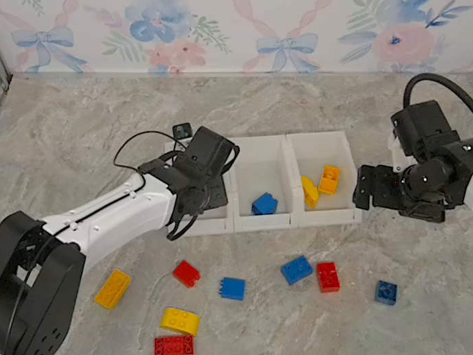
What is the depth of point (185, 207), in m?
0.66
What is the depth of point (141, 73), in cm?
125.1
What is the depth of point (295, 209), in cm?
94.3
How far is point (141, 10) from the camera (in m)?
1.13
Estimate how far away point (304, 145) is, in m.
1.01
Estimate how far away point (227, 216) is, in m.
0.94
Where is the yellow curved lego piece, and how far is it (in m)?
(310, 188), 1.002 m
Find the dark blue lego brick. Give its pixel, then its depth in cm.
(386, 293), 88.7 cm
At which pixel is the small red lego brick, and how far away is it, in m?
(187, 273), 0.916 m
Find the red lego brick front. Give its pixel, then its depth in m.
(168, 346), 0.825 m
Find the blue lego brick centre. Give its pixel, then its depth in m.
(230, 288), 0.906 m
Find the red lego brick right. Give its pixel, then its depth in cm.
(329, 282), 89.1 cm
